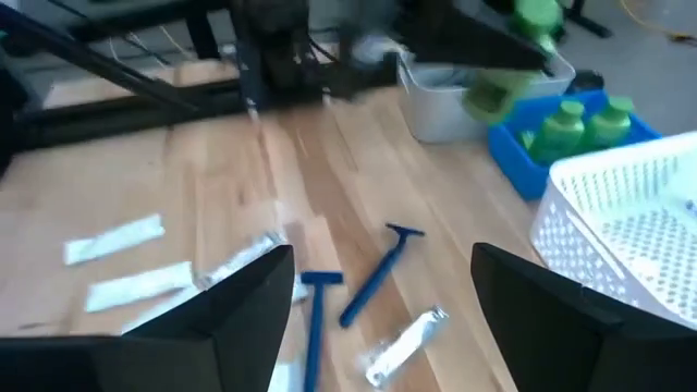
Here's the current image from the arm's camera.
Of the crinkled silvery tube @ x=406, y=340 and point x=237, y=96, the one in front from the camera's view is the crinkled silvery tube @ x=406, y=340.
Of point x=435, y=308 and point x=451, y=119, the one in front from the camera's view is point x=435, y=308.
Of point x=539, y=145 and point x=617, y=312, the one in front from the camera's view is point x=617, y=312.
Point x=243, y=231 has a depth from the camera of 14.4 inches.
